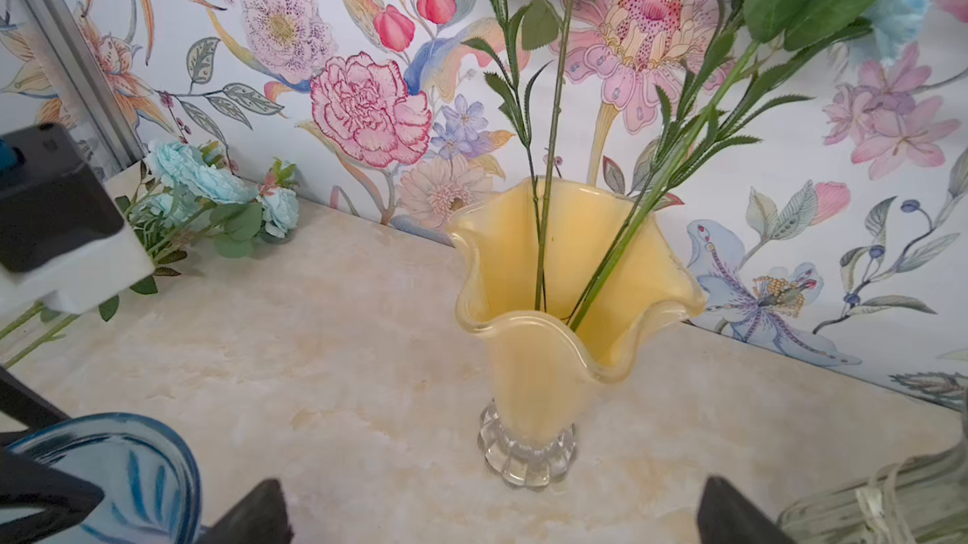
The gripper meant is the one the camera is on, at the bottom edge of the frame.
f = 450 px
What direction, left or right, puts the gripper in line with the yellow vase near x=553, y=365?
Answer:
right
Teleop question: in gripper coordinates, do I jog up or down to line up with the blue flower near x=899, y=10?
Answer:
up
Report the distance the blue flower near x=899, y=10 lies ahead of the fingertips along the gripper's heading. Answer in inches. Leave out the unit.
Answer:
7.1
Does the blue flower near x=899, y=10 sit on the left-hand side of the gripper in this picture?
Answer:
no
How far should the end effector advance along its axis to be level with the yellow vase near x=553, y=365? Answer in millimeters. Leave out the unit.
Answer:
127
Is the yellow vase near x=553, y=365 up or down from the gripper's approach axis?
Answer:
down
